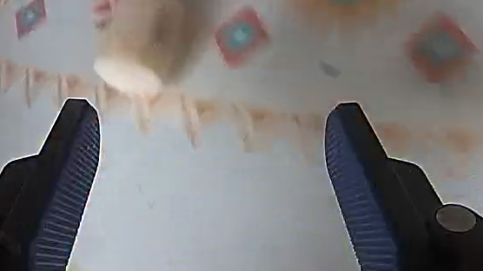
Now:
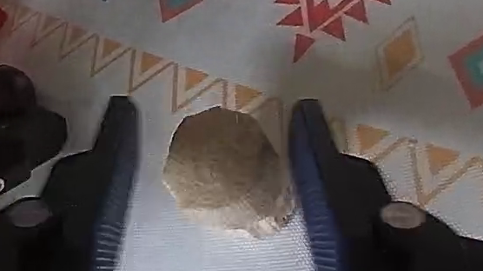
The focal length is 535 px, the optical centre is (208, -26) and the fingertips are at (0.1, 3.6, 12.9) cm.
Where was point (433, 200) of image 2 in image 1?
[202, 142]
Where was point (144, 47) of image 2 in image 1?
[7, 60]
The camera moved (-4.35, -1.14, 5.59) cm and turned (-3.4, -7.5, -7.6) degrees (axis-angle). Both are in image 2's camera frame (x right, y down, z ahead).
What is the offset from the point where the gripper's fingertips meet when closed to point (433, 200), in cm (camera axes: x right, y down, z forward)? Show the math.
In image 1: (202, 142)
Lens distortion: too large to triangulate
Estimated depth ≈ 11.9 cm
Right of the camera ≈ 5.7 cm
Down from the camera ≈ 5.8 cm
Offset = (right, down, depth) − fingertips = (5.7, 5.8, 11.9) − (0.1, 3.6, 12.9) = (5.6, 2.2, -1.0) cm
Between the fingers? no
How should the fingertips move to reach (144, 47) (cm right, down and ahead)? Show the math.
In image 1: (7, 60)
Lens distortion: too large to triangulate
Estimated depth ≈ 19.5 cm
Right of the camera = (x − centre x) × depth ÷ focal length = (144 − 208) × 19.5 ÷ 535 = -2.3 cm
Down from the camera = (y − centre y) × depth ÷ focal length = (47 − (-26)) × 19.5 ÷ 535 = 2.7 cm
Offset = (right, down, depth) − fingertips = (-2.3, 2.7, 19.5) − (0.1, 3.6, 12.9) = (-2.4, -0.9, 6.6) cm
Between the fingers? no
